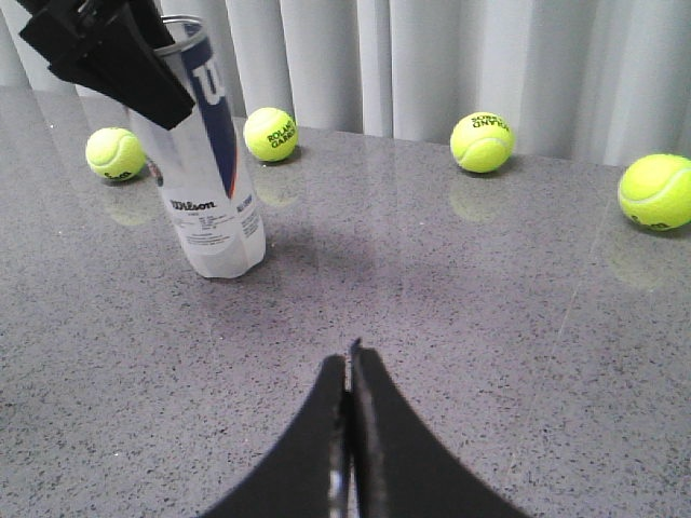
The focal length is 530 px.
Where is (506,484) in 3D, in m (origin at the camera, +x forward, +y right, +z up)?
(0.293, 0.090, -0.130)

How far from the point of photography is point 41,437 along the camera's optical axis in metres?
0.343

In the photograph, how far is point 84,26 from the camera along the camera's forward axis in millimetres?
287

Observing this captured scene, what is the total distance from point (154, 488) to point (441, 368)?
19.3 cm

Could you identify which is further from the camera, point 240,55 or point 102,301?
point 240,55

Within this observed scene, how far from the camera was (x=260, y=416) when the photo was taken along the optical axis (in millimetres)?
345

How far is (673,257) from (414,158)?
1.032 ft

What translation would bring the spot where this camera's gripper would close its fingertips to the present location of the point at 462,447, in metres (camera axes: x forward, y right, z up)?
(0.197, 0.068, -0.086)

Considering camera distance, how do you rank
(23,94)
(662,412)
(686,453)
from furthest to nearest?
(23,94), (662,412), (686,453)

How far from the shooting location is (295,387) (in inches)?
14.26

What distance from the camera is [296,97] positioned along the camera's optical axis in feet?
2.593

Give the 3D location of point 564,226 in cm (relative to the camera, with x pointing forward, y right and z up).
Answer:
(51.1, 21.2, 2.0)

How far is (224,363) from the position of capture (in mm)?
387

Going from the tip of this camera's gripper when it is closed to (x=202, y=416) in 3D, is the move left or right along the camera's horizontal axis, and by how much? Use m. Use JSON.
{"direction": "left", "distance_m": 0.094}

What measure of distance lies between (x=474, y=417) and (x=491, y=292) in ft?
0.423

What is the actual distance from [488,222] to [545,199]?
0.080 metres

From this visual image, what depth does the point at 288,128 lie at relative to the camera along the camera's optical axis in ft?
2.186

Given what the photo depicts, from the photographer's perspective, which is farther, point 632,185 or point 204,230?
point 632,185

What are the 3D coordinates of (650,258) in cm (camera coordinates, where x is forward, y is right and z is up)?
(45.7, 26.3, -1.0)

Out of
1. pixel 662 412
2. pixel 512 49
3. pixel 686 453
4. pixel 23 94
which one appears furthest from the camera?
pixel 23 94

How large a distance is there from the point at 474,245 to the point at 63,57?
0.356 meters

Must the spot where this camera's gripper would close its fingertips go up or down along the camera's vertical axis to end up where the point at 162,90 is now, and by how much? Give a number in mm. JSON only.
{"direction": "up", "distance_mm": 127}

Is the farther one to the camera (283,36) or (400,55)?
(283,36)

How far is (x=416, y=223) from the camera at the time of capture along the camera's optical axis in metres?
0.536

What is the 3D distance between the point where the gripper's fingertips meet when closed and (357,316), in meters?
0.305

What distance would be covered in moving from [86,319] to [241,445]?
198 millimetres

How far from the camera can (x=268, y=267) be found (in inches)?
19.26
